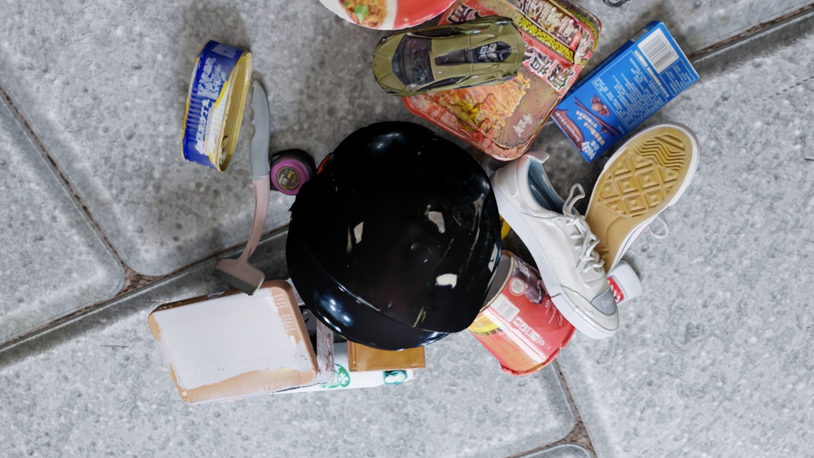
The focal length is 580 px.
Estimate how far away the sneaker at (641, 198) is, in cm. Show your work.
Edge pixels: (697, 139), (595, 248)
Physical size across the view ≈ 18.3 cm
Size in pixels = √((697 - 595)² + (248 - 139)²) = 149 px
Depth = focal length × physical size / size in pixels = 580 × 18.3 / 149 = 71.2 cm
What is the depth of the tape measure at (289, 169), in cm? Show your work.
Edge pixels: (269, 171), (315, 171)
Physical size across the view ≈ 5.8 cm
Size in pixels = 315 - 269 = 46 px
Depth = focal length × physical size / size in pixels = 580 × 5.8 / 46 = 73.1 cm
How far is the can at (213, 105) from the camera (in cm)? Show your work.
Edge pixels: (229, 45), (201, 164)
Physical size across the view ≈ 14.4 cm
Size in pixels = √((229 - 201)² + (164 - 45)²) = 122 px
Depth = focal length × physical size / size in pixels = 580 × 14.4 / 122 = 68.5 cm
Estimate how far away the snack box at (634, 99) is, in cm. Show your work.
Edge pixels: (564, 134), (679, 45)
Physical size across the view ≈ 17.3 cm
Size in pixels = √((679 - 564)² + (134 - 45)²) = 145 px
Depth = focal length × physical size / size in pixels = 580 × 17.3 / 145 = 69.2 cm
